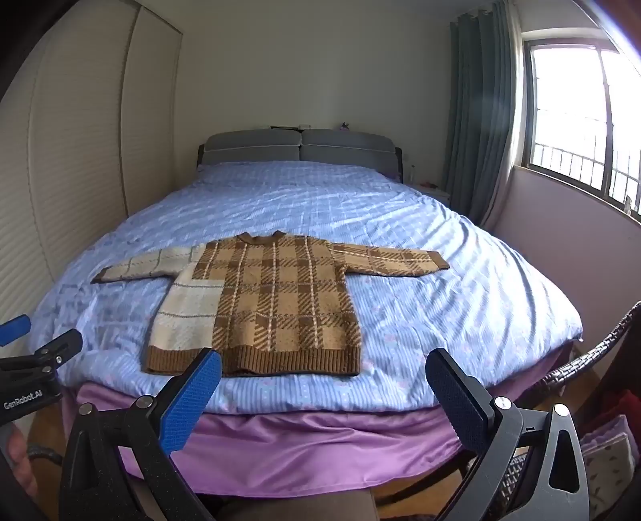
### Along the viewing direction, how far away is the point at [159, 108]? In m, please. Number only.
1.53

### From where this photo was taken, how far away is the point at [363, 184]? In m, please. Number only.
1.57

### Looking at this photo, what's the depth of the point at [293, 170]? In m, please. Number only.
1.63

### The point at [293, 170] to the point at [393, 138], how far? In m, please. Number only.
1.29

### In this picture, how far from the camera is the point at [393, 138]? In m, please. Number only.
2.20

